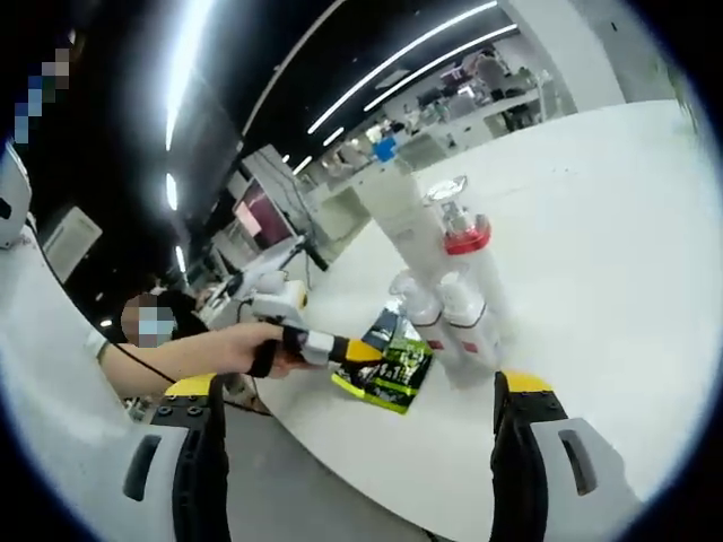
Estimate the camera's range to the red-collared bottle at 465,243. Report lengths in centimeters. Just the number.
16.6
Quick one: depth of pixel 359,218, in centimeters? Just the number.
367.1
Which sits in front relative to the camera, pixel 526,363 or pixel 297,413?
pixel 526,363
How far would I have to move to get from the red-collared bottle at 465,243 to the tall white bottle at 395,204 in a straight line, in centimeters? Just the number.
6.7
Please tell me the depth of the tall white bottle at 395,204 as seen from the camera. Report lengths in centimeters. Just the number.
19.6
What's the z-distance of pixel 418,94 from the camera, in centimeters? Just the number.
379.4
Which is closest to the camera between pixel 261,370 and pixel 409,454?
pixel 409,454
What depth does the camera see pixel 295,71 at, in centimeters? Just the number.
264.0
